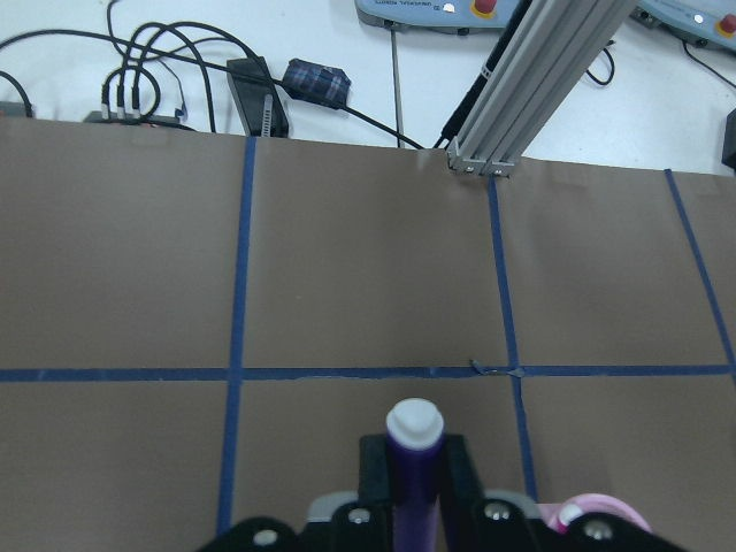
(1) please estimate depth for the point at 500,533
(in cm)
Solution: 10.6
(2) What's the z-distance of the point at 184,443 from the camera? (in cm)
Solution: 38.3
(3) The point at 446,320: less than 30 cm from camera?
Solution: No.
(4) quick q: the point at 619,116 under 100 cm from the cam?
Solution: Yes.
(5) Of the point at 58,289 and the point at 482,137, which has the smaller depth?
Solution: point at 58,289
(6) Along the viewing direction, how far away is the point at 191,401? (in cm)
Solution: 39.5
